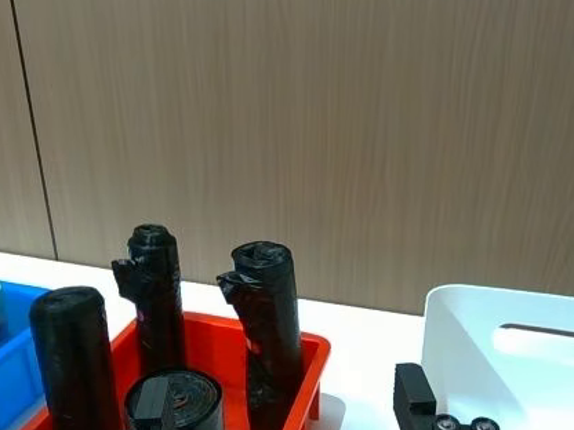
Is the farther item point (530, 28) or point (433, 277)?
point (433, 277)

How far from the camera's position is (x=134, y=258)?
429 millimetres

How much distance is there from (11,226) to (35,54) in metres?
0.249

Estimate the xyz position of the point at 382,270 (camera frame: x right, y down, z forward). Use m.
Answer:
(0.107, 0.063, 0.614)

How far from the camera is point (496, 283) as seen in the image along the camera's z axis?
0.581 m

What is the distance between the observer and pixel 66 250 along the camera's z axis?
734mm

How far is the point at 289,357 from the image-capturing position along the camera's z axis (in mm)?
409

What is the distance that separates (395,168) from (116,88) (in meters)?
0.332

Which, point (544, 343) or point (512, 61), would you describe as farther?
point (512, 61)

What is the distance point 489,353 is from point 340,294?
21.6 cm

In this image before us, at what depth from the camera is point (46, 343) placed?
0.322 meters

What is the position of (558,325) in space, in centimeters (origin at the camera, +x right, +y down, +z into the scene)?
(21.3, 8.8, 43.2)

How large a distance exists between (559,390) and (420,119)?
0.273 metres

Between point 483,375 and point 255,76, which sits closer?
point 483,375

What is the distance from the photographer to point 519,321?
440 mm

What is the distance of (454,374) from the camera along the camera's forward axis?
465 millimetres

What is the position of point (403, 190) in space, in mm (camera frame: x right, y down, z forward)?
(122, -25, 574)

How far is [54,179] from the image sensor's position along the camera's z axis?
2.290ft

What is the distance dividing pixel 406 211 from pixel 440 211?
0.115ft

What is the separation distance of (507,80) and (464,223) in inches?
5.84

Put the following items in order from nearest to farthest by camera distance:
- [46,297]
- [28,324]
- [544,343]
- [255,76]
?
[46,297] < [544,343] < [28,324] < [255,76]

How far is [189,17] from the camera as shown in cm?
57.5

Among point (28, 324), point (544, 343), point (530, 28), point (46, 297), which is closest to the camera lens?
point (46, 297)
